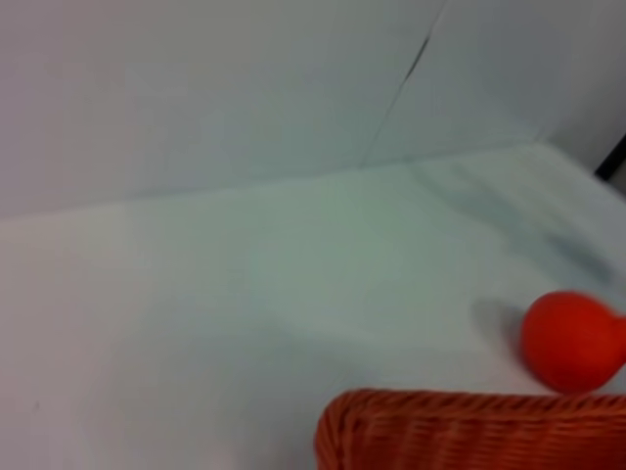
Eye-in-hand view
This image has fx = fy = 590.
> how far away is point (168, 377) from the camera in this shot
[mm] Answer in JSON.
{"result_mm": 359}
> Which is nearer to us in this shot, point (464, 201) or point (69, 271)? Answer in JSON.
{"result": "point (69, 271)"}
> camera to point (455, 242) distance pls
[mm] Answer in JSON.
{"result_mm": 596}
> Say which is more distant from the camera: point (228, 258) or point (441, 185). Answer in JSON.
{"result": "point (441, 185)"}
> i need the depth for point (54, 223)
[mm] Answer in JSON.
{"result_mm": 419}
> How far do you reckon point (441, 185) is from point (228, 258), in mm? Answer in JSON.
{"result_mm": 318}
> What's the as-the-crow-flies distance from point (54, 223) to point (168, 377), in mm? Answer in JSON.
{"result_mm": 145}
